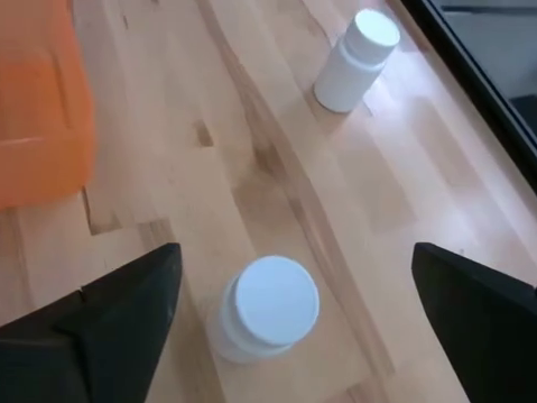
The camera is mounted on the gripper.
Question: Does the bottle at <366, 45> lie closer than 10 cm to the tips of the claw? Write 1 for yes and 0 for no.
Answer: 0

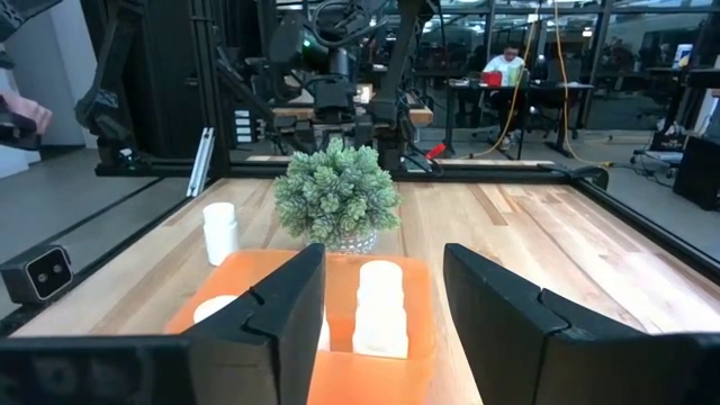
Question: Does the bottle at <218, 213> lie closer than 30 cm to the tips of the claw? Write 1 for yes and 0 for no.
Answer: 0

